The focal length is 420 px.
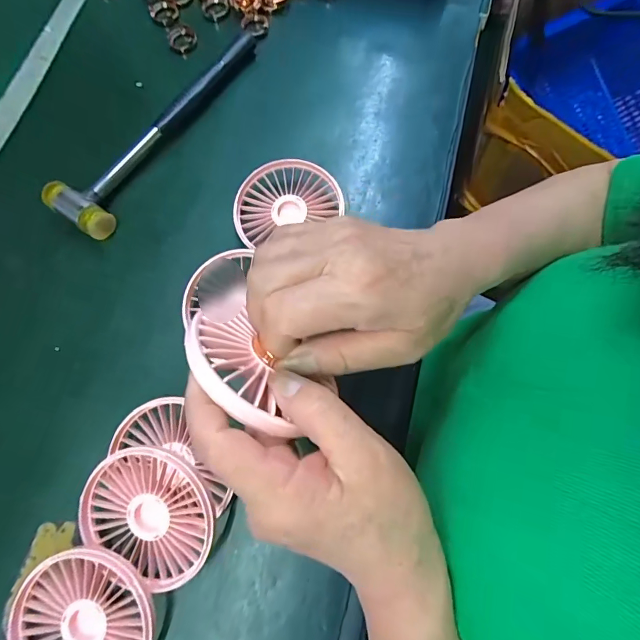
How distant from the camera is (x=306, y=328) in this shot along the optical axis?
0.610ft

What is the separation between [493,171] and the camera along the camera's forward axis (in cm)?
55.4

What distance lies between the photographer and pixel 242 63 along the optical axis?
397mm

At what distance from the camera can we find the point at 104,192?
1.140ft

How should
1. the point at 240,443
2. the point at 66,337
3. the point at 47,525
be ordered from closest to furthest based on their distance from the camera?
the point at 240,443 < the point at 47,525 < the point at 66,337

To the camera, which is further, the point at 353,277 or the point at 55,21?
the point at 55,21

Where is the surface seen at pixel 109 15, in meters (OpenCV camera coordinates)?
(-0.220, -0.317, 0.433)

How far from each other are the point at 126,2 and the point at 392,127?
0.313 meters

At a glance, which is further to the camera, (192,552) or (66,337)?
(66,337)

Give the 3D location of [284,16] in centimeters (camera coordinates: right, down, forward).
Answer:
(-3.6, -30.4, 41.7)

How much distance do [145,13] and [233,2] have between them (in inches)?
3.64

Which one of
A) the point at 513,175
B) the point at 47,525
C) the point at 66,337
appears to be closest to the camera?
the point at 47,525

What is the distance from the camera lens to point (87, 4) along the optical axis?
17.01 inches

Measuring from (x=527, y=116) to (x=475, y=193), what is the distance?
0.159 meters

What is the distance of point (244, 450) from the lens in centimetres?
17.1

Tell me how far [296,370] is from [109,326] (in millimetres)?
203

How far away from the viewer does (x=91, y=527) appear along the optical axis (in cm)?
26.9

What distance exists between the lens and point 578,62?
0.725m

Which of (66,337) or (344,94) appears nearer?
(66,337)

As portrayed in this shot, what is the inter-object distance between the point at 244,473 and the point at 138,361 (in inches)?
7.60

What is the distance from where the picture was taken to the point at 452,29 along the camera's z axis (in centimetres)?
41.0

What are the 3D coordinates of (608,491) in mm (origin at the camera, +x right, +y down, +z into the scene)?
(115, 68, 165)

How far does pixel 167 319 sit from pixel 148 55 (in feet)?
0.926
